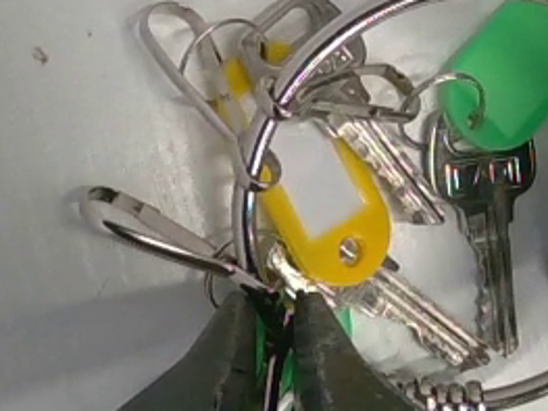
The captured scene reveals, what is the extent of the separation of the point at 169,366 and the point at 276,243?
0.050 meters

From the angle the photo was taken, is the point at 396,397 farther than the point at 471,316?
No

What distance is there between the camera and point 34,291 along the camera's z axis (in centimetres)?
14.6

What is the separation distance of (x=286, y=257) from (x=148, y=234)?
0.026 metres

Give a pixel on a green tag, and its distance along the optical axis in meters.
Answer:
(530, 46), 0.165 meters

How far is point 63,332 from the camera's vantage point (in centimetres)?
14.8

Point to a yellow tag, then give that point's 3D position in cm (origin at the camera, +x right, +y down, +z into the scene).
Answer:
(321,224), at (0.9, 0.3, 15.0)

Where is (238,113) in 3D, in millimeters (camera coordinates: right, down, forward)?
(-7, -17, 152)

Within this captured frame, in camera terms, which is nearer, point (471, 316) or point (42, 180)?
point (42, 180)

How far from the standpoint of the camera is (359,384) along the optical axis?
0.099m

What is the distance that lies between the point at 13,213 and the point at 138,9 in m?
0.043

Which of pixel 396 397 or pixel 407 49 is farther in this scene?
pixel 407 49

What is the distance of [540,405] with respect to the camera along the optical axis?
0.569 ft

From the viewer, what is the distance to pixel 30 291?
0.146m

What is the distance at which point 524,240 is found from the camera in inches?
6.70

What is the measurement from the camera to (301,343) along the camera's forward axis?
0.420ft

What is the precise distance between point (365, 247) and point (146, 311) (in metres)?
0.042

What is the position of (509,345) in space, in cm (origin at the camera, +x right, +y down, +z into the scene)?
(4.9, 2.9, 16.9)

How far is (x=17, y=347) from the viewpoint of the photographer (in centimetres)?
14.6
